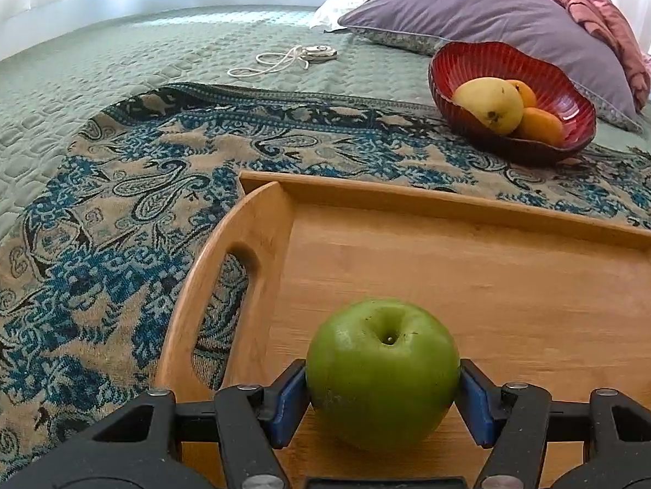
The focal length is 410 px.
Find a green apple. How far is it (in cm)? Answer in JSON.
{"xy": [382, 372], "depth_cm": 11.9}
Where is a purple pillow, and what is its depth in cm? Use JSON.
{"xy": [484, 9], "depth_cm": 71.5}
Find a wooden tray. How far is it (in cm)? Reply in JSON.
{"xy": [497, 283], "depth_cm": 24.6}
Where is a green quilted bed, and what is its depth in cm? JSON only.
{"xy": [86, 82], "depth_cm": 48.8}
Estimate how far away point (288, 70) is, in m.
0.565
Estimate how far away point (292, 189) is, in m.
0.267
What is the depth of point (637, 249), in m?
0.309
